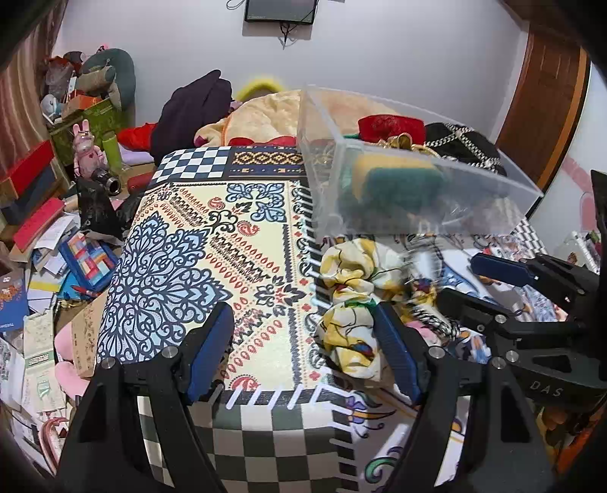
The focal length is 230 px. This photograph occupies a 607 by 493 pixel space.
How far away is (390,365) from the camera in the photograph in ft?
0.28

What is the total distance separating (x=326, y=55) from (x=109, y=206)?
4.699 ft

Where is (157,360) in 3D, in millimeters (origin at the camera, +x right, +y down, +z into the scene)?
(-52, 41, 64)

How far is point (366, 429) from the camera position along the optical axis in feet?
0.29

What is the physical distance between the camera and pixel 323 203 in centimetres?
14.3

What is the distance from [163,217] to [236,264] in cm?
8.2

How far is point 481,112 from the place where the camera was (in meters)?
1.39

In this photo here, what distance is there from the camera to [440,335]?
0.353ft

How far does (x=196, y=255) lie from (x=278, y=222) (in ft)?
0.21

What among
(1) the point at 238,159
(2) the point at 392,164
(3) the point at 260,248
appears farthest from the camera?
(1) the point at 238,159

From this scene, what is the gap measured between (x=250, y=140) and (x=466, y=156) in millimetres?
506

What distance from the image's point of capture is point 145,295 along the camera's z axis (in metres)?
0.12

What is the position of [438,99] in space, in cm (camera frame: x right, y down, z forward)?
(105.4, -114.1, 133.3)

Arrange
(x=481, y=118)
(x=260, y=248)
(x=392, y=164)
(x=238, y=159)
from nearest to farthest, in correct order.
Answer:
(x=392, y=164) → (x=260, y=248) → (x=238, y=159) → (x=481, y=118)

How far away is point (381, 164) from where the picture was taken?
0.12 metres

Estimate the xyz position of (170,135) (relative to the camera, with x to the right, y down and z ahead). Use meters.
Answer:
(-0.422, -0.345, 0.588)

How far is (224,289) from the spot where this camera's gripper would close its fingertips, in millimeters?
48

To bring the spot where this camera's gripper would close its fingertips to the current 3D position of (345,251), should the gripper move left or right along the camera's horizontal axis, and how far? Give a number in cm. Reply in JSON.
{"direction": "right", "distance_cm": 2.4}

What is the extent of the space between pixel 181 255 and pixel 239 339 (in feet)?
0.24

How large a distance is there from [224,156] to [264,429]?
24.9cm

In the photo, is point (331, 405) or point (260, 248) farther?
point (260, 248)

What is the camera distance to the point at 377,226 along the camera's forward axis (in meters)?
0.17

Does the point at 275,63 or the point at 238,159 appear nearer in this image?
the point at 238,159

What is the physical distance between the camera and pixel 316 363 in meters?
0.11

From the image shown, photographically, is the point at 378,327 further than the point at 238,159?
No

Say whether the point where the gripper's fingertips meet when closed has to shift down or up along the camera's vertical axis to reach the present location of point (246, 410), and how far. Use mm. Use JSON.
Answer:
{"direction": "down", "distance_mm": 46}

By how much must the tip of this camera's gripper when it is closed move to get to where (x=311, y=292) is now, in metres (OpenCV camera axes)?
(0.005, -0.006, 0.009)
